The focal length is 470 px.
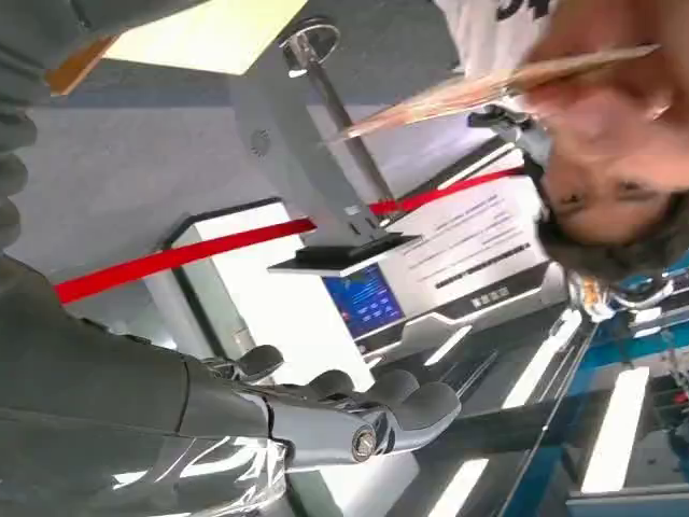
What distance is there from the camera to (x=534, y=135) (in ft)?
5.767

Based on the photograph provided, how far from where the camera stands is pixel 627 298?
1945 mm

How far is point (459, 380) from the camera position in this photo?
7.041 m

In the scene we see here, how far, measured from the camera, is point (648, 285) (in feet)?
6.286
